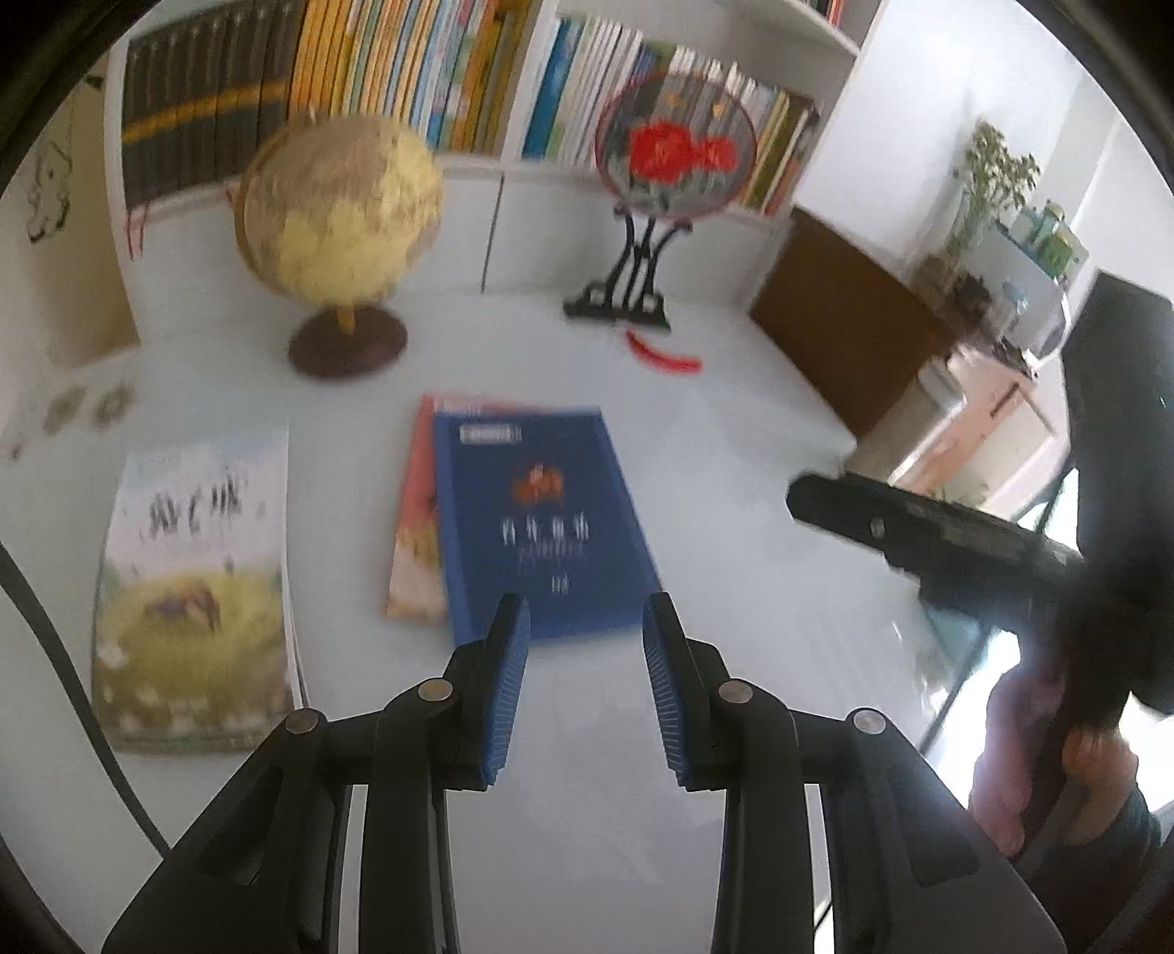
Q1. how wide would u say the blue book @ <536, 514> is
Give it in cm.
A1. 16.2 cm

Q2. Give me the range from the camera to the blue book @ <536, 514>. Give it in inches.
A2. 14.0 in

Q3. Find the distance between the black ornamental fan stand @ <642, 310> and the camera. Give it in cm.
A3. 60.3 cm

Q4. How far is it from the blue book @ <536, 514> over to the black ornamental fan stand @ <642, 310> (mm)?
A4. 389 mm

